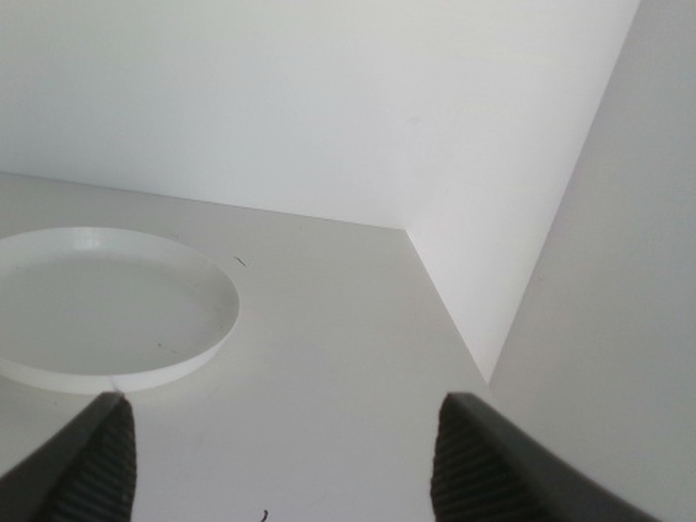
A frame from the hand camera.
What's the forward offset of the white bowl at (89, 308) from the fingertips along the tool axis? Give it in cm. 30.5 centimeters.
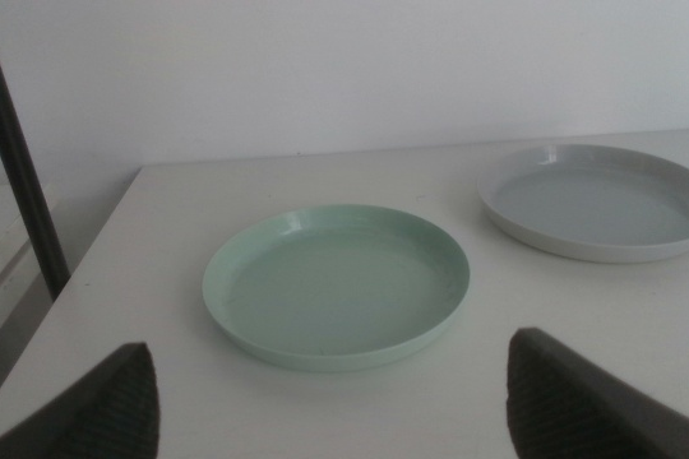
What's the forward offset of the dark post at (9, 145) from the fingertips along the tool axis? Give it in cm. 32.3 centimeters.
